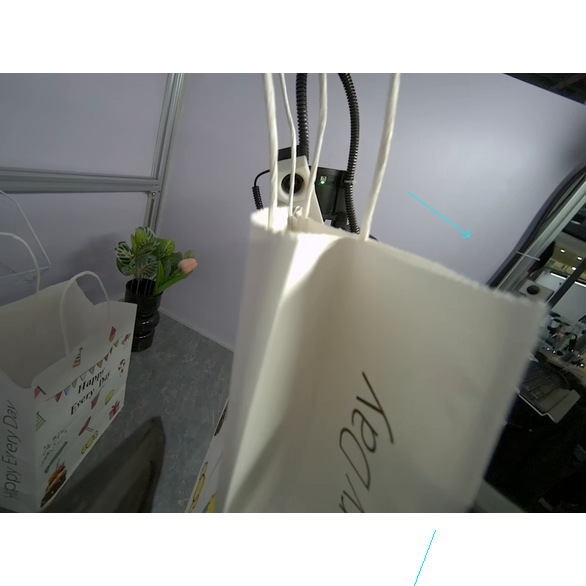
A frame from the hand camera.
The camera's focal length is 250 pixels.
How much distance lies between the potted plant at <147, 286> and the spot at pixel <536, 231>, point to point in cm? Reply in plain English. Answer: Between the potted plant at <147, 286> and the spot at pixel <536, 231>, the distance is 99.8 cm.
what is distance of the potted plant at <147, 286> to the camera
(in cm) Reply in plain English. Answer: The camera sees the potted plant at <147, 286> at a depth of 64.7 cm.
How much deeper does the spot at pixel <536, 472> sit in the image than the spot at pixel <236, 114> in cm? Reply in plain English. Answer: Taking the spot at pixel <236, 114> as the reference, the spot at pixel <536, 472> is farther away by 89.9 cm.
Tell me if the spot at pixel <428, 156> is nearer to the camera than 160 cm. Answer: Yes
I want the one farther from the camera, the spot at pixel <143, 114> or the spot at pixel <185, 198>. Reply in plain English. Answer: Ranking the spot at pixel <143, 114> and the spot at pixel <185, 198> by depth, the farther comes out as the spot at pixel <185, 198>.
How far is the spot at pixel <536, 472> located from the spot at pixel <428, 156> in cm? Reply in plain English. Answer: From the spot at pixel <536, 472> to the spot at pixel <428, 156> it is 193.5 cm.
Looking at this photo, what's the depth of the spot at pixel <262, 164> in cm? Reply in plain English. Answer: The spot at pixel <262, 164> appears at a camera distance of 70.2 cm.
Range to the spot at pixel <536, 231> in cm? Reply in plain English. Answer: Seen from the camera, the spot at pixel <536, 231> lies at a depth of 64.7 cm.
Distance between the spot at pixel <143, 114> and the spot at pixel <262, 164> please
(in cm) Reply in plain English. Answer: The 3D distance between the spot at pixel <143, 114> and the spot at pixel <262, 164> comes to 33.7 cm.
